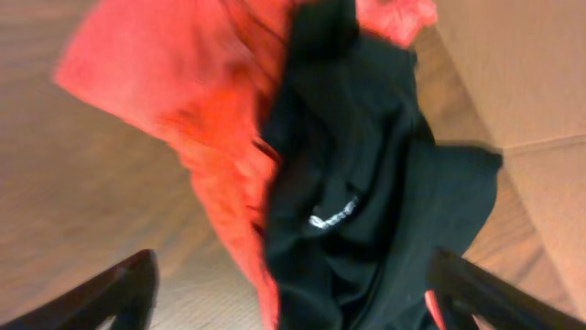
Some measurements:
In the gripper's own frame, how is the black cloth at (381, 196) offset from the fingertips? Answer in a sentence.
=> Move the gripper 6.2cm to the right, 3.5cm down and 10.6cm forward.
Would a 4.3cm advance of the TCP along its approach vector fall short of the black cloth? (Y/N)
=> Y.
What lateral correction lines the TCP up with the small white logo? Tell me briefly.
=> Approximately 1.7cm to the right.
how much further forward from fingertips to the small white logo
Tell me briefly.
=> Still 9.4cm.
